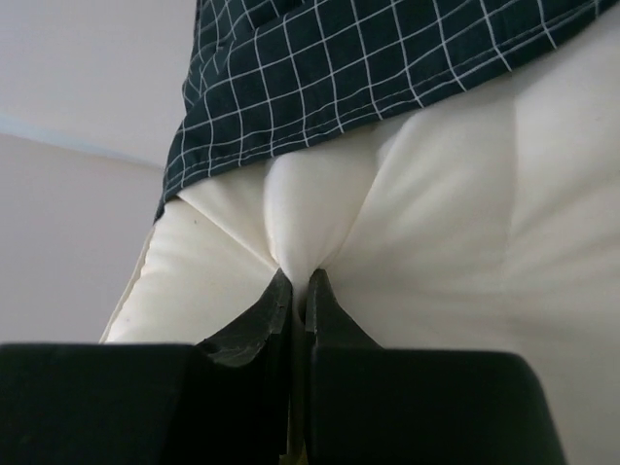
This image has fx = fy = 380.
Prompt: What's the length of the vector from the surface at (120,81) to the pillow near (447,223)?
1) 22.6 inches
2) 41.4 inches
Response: 1

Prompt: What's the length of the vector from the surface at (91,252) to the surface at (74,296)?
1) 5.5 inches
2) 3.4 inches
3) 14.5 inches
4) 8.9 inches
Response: 2

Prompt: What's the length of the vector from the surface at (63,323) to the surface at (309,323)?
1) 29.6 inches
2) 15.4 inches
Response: 1

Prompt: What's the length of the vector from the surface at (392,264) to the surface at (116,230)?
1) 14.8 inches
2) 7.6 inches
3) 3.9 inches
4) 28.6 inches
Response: 4

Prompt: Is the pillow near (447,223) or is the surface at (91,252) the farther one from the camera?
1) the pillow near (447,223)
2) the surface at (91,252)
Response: 2

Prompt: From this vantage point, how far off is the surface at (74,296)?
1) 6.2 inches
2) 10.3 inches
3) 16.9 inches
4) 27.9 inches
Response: 4

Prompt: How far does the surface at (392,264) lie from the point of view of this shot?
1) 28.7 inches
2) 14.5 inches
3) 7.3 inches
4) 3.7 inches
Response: 3

